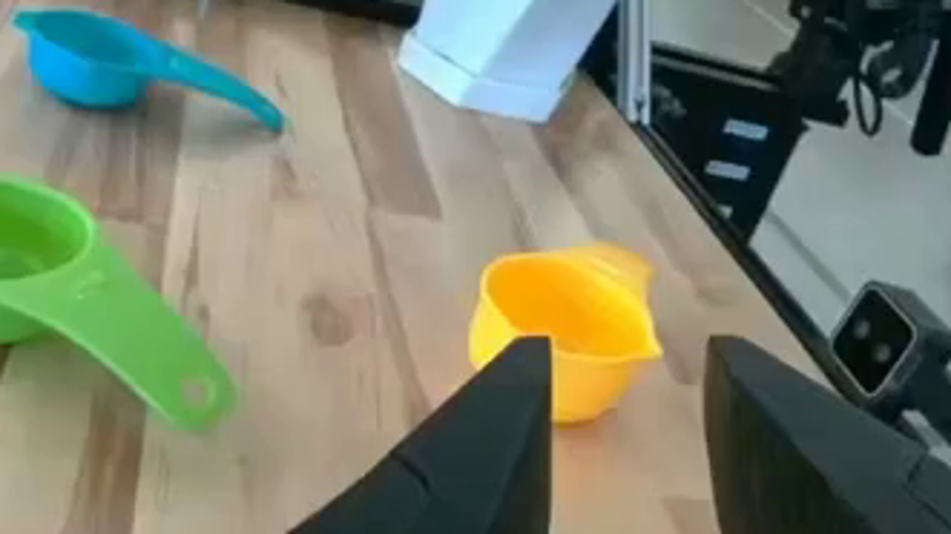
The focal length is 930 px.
Does the handle @ (93, 300) lie on the left-hand or right-hand side of the gripper?

Left.

Give me the side offset to the small orange plastic measuring cup, measured from the fingertips. A rough figure will do.

5 mm to the left.

